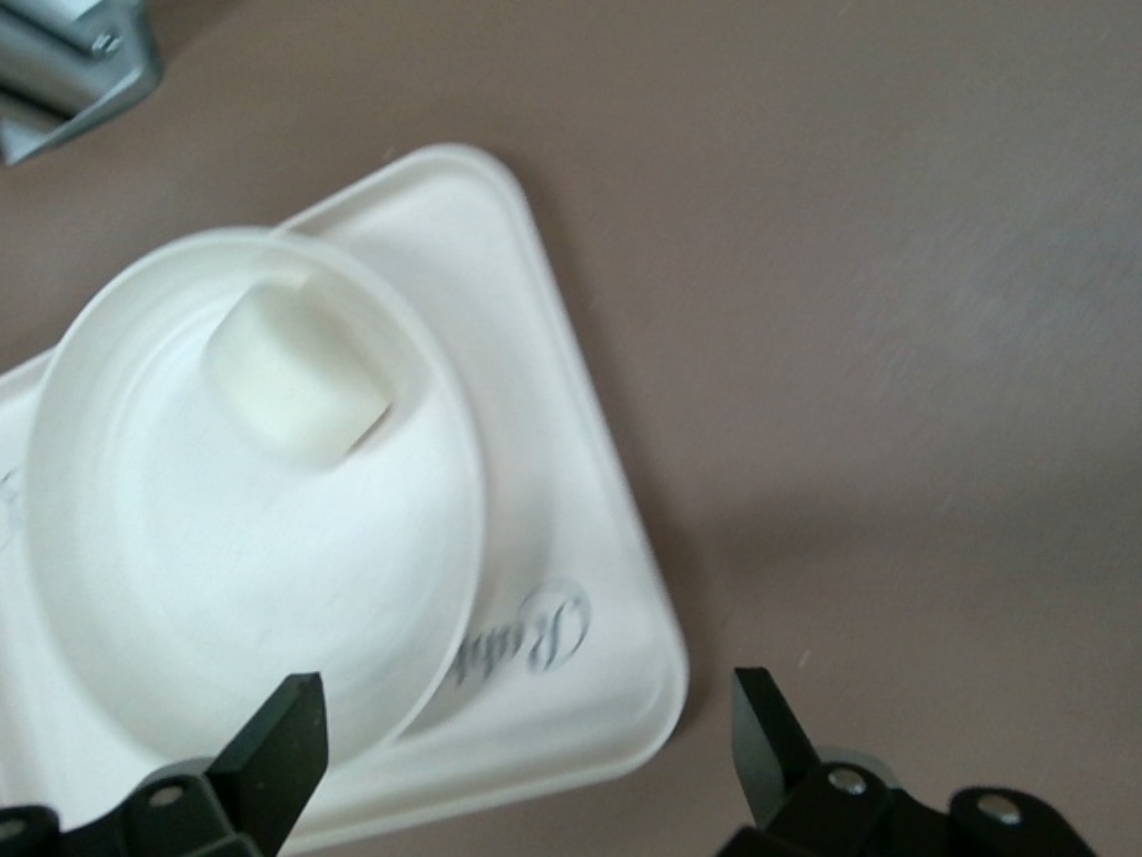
The bun at [295, 375] has a width of 61 millimetres.
Out of the tray at [571, 536] and the plate at [179, 572], closest to the camera is the tray.
The estimated distance from the tray at [571, 536] to the plate at [179, 572] is 165 millimetres.
